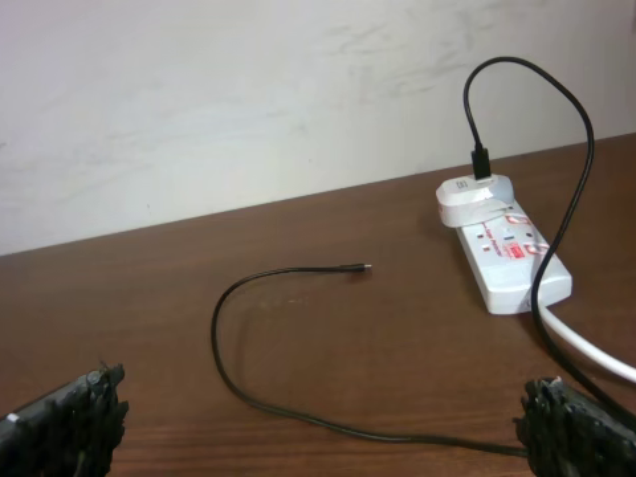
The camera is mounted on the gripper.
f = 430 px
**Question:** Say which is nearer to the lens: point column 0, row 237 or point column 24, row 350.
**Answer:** Point column 24, row 350 is closer.

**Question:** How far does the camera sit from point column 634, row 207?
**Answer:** About 41cm from the camera.

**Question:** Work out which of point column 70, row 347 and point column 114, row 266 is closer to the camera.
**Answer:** Point column 70, row 347 sits closer.

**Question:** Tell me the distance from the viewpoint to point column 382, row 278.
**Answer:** Point column 382, row 278 sits about 41cm away.

